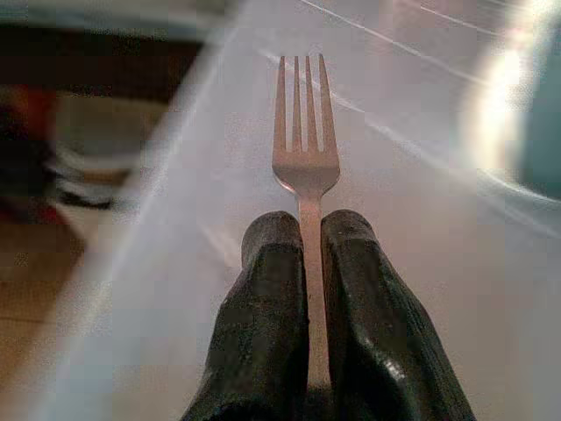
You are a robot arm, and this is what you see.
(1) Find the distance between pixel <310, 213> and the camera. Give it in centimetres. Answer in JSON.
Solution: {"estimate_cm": 10.7}
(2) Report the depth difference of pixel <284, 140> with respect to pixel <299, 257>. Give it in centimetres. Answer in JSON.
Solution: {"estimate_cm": 5.7}
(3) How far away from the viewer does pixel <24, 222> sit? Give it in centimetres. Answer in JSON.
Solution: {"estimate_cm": 84.7}
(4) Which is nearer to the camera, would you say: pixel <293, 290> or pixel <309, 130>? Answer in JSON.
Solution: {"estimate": "pixel <293, 290>"}
